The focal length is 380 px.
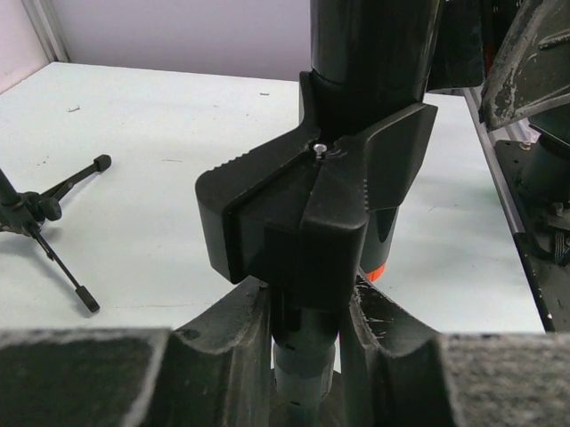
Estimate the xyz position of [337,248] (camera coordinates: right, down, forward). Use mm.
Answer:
(11, 7, 75)

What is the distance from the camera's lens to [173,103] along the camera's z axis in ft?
1.919

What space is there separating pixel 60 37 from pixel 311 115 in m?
0.792

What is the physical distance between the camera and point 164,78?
0.646 meters

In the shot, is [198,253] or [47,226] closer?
[198,253]

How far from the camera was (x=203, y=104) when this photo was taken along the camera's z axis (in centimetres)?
58.2

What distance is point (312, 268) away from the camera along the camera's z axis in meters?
0.079

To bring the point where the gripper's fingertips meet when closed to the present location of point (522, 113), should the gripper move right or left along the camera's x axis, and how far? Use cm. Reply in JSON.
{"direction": "right", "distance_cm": 7.9}

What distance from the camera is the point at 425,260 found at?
0.356 meters

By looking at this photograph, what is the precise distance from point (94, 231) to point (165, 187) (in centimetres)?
8.7

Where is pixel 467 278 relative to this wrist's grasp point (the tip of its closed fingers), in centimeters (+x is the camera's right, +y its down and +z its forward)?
(15.7, 4.1, 19.0)

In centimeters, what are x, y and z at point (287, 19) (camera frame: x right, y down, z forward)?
(0.5, -31.9, 62.8)

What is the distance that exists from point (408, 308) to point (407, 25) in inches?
10.49

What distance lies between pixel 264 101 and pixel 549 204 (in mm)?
406

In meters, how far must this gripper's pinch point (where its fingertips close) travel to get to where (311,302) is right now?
0.064

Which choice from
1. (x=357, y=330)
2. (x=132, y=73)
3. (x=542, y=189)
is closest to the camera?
(x=357, y=330)

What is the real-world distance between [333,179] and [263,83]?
586 mm

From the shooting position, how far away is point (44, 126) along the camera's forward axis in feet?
1.768

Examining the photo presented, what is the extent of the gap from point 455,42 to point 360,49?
14.8 centimetres

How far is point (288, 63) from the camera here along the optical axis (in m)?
0.676

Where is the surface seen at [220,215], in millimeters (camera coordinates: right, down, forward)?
(-13, 0, 81)

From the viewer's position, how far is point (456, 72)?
0.223 meters

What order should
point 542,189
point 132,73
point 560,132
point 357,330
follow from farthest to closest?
1. point 132,73
2. point 542,189
3. point 560,132
4. point 357,330

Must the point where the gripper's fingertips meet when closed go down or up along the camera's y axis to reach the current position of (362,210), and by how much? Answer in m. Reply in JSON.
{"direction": "up", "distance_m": 0.020}

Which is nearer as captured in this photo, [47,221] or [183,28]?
[47,221]

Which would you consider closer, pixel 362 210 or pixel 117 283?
pixel 362 210

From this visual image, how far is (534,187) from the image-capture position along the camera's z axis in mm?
391
